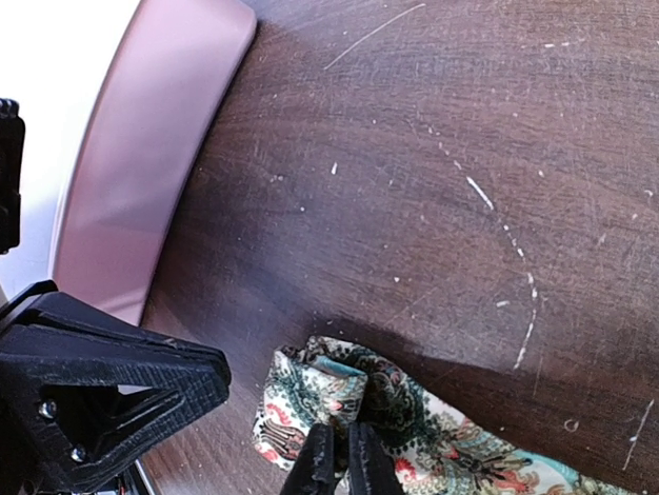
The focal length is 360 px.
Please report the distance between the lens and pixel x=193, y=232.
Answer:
Its depth is about 22.0 centimetres.
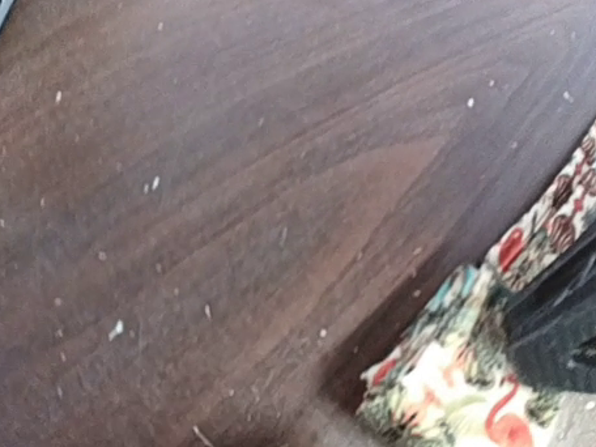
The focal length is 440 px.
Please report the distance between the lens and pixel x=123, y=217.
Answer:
Its depth is about 13.1 centimetres.
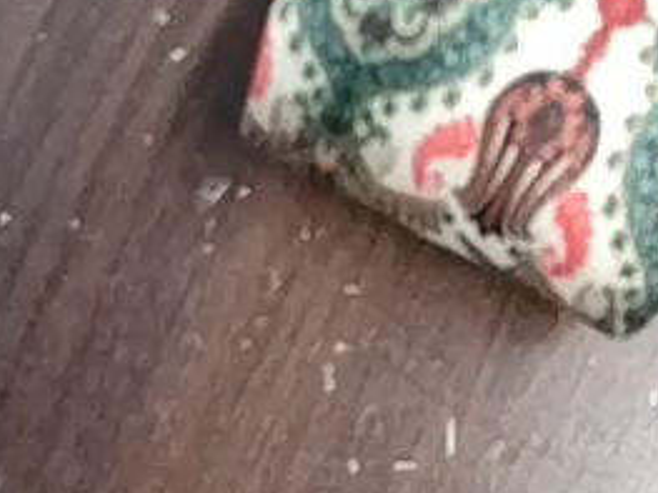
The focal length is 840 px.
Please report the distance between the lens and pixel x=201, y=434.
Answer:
Its depth is about 10.3 centimetres.
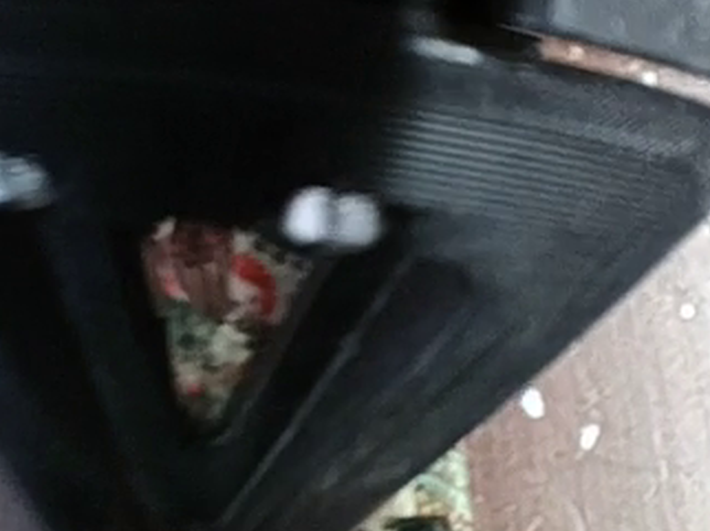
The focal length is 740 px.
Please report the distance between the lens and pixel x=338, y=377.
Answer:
Its depth is about 5.9 centimetres.
